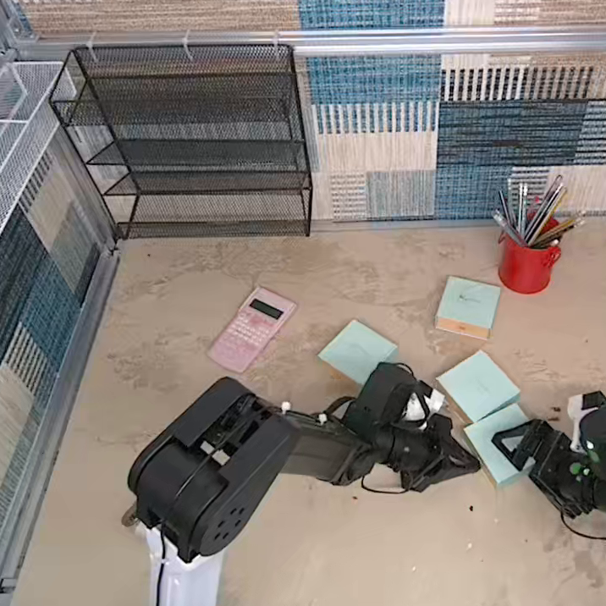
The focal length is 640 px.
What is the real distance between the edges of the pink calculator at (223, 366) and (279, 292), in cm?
15.8
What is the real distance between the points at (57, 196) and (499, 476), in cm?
86.1
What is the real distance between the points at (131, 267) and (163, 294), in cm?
9.7
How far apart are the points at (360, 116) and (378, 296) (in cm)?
30.9
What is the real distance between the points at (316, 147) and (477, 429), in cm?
56.0
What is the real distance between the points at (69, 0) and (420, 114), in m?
0.549
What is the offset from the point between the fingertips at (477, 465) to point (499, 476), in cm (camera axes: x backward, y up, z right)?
3.1, -0.5, 2.6
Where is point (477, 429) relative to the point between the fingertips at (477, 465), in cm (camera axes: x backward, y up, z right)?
-1.4, 4.9, 0.2
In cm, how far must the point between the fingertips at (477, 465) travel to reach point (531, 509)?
9.7
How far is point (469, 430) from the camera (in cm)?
92.3
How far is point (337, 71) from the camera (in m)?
1.024
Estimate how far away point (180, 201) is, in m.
1.220
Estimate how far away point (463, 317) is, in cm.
105.7
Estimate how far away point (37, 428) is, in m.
1.024
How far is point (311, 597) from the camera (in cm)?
81.8
